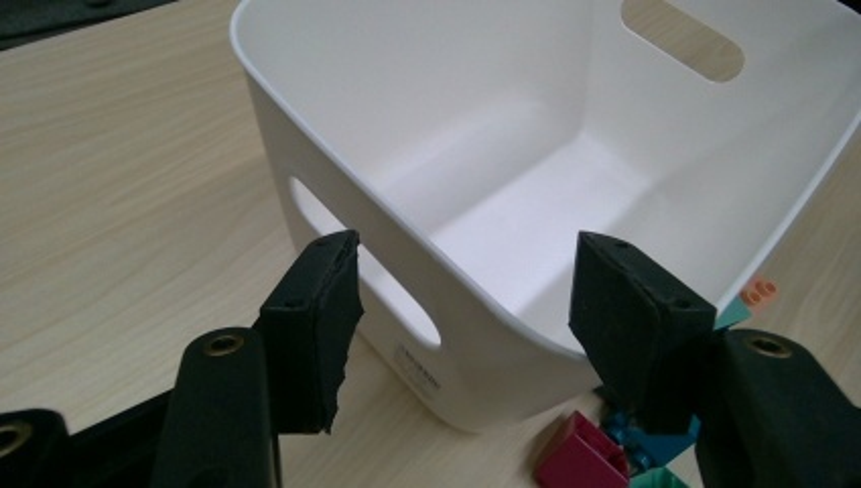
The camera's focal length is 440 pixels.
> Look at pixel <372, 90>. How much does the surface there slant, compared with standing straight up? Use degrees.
15 deg
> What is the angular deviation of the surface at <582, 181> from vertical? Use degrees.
88 deg
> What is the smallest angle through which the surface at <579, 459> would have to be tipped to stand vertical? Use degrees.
44 deg
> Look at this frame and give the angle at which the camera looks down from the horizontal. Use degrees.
57 deg
